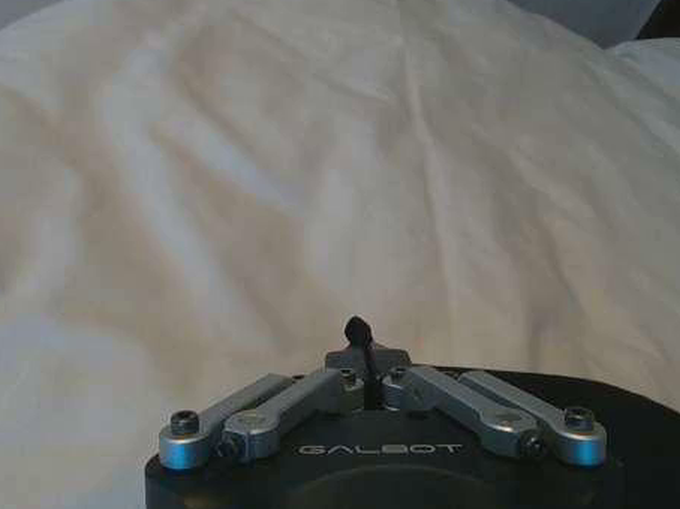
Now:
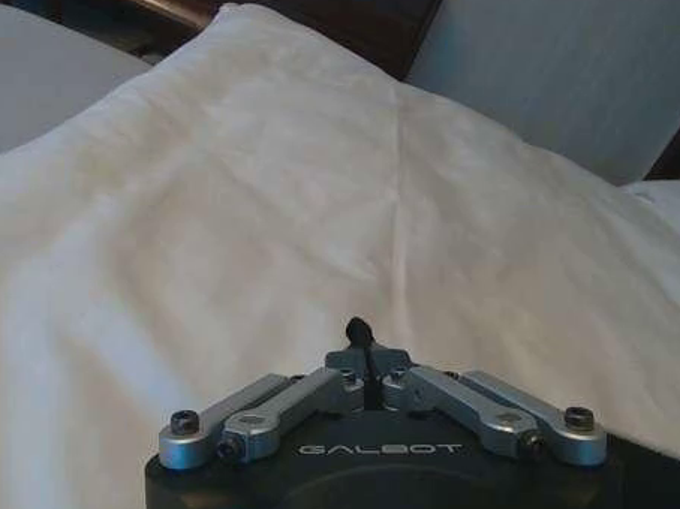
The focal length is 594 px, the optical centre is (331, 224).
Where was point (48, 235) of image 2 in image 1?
[112, 67]
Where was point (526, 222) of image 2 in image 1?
[520, 69]
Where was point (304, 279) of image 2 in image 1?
[334, 103]
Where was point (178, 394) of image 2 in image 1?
[251, 180]
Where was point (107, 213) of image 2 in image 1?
[154, 51]
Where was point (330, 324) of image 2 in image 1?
[362, 135]
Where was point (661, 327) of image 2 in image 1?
[644, 153]
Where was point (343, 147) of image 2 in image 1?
[346, 2]
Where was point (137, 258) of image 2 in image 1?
[190, 85]
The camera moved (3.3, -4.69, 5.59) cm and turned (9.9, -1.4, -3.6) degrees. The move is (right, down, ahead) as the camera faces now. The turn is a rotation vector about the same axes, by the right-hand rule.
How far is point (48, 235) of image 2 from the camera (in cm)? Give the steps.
Match in image 1: (112, 67)
Lens distortion: small
Without the rotation = (112, 67) rotated by (-9.9, 1.4, 3.6) degrees = (142, 161)
Disparity in x = 142 - 48 = 94 px
Pixels from centre = 142 - 331 = -189 px
Depth = (focal length * move right - pixels from centre * move ahead) / disparity = (594 * 3.3 - (-189) * 5.59) / 94 = (1960.2 - (-1056.51)) / 94 = 3016.71 / 94 = 32.1 cm
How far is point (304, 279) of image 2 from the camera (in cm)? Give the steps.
Match in image 1: (334, 103)
Lens distortion: small
Without the rotation = (334, 103) rotated by (-9.9, 1.4, 3.6) degrees = (353, 208)
Disparity in y = 208 - 279 = -71 px
Pixels from centre = 208 - 224 = -16 px
Depth = (focal length * move down - pixels from centre * move ahead) / disparity = (594 * (-4.69) - (-16) * 5.59) / (-71) = (-2785.86 - (-89.44)) / (-71) = -2696.42 / (-71) = 38.0 cm
